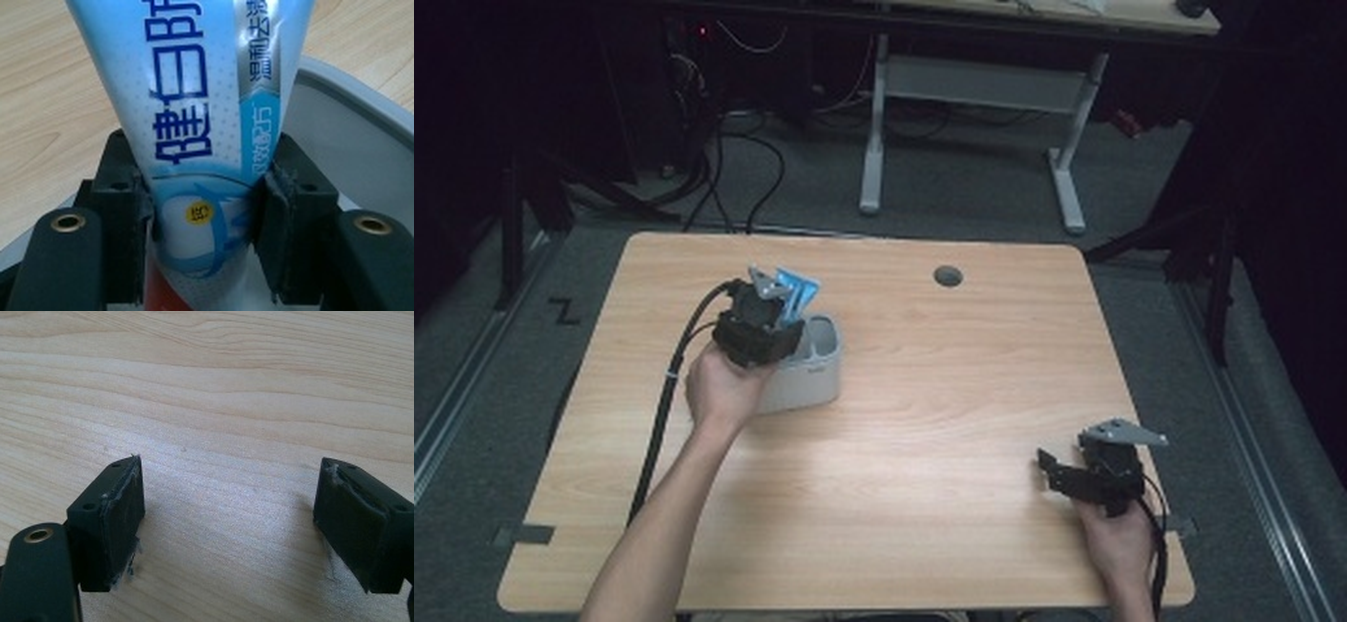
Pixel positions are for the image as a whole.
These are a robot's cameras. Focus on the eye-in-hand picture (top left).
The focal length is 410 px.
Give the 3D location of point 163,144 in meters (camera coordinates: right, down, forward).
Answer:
(-0.009, -0.002, 0.079)

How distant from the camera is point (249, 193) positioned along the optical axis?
0.284 feet

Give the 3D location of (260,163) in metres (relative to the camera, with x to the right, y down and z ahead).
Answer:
(0.011, 0.001, 0.085)

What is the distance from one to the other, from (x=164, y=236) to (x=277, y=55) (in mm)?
43

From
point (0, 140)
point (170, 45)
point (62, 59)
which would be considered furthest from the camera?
point (62, 59)

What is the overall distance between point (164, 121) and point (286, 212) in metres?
0.028

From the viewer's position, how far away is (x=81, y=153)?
24.5 centimetres

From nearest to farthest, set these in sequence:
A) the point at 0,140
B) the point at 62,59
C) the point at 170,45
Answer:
the point at 170,45 → the point at 0,140 → the point at 62,59

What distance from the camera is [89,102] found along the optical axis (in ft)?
0.861

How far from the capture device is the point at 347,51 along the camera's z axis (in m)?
0.286

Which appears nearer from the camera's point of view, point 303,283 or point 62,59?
point 303,283

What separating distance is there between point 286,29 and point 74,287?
0.057 m

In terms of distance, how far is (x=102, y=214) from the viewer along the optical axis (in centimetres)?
7.5

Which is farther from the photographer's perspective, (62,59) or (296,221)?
(62,59)

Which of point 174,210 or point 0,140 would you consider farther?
point 0,140

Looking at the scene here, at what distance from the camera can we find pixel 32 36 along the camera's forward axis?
0.946ft

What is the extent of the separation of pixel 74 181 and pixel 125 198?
173 millimetres

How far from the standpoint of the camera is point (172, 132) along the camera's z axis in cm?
7.9

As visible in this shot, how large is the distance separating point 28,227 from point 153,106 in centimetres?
17.9

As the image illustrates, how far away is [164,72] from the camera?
7.4 centimetres

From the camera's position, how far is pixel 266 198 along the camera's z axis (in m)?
0.087

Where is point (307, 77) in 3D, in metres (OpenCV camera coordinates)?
(0.032, -0.025, 0.137)
